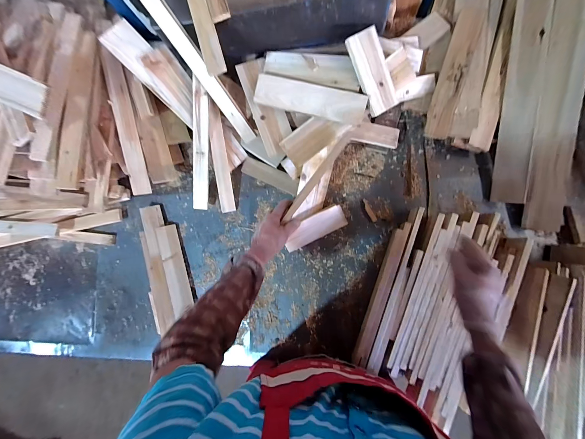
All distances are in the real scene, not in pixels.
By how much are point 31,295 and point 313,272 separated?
38.22 inches

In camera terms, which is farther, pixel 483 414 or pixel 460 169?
pixel 460 169

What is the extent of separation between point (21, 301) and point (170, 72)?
0.943 meters

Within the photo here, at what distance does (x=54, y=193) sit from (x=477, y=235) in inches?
45.18

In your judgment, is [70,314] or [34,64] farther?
[70,314]

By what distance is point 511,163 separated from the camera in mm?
614

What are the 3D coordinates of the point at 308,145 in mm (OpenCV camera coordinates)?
(40, -187, 638)

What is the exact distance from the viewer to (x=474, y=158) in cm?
67.5

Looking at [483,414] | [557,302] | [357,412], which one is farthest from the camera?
[557,302]

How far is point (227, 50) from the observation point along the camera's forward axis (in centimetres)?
60.9

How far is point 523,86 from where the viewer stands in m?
0.602

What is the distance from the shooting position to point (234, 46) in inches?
23.71

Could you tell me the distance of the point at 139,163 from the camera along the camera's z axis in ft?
2.437

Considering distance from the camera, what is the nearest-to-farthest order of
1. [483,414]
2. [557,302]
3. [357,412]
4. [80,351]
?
[357,412]
[483,414]
[557,302]
[80,351]

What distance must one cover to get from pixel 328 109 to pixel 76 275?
3.143ft

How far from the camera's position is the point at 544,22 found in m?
0.567

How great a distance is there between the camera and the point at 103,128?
0.732m

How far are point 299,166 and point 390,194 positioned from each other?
10.56 inches

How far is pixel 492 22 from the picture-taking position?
0.638 meters

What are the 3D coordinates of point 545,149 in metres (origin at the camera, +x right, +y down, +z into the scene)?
(0.581, -0.160, 0.577)

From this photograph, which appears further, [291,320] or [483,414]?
[291,320]

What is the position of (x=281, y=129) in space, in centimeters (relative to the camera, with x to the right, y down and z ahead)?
(-2.9, -22.9, 64.0)

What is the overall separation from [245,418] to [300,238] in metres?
0.490
